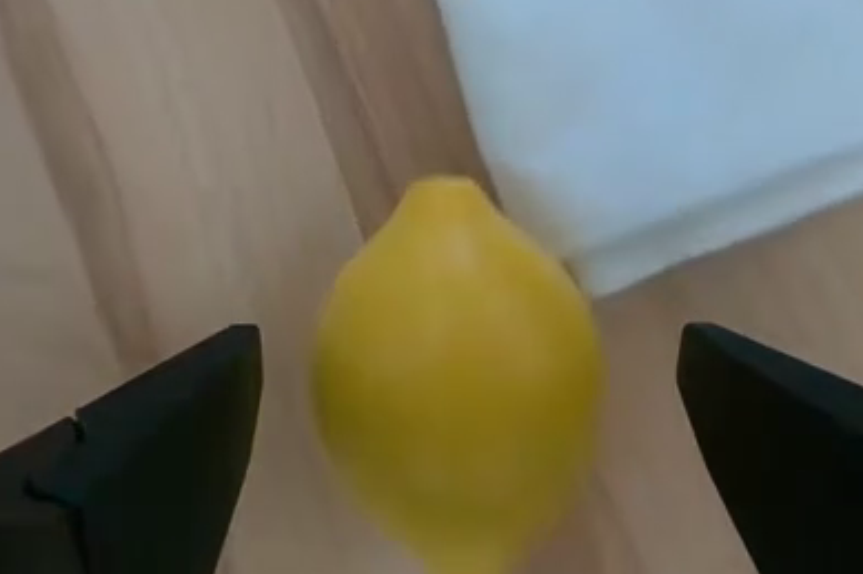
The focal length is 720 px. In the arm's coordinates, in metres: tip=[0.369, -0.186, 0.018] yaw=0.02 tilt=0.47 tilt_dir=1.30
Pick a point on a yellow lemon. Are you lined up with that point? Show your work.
Yellow lemon: at (458, 366)
Spot straight below the gripper: (478, 362)
Offset right in the picture ≈ -0.004 m
Offset up in the picture ≈ 0.000 m
Picture right, in the arm's axes = (cos(yaw), sin(yaw)) = (cos(0.02), sin(0.02)) = (1.000, 0.020)
Picture up, in the arm's axes = (-sin(yaw), cos(yaw)) = (-0.020, 1.000)
Move = offset right × picture right + offset up × picture up = -0.004 × (1.000, 0.020) + 0.000 × (-0.020, 1.000) = (-0.004, 0.000) m
New position = tip + move = (0.369, -0.186) + (-0.004, 0.000) = (0.365, -0.186) m
Length of the move = √((-0.004)² + 0.000²) = 0.004 m
Lined up (within 0.02 m)? 0.004 < 0.02, so yes
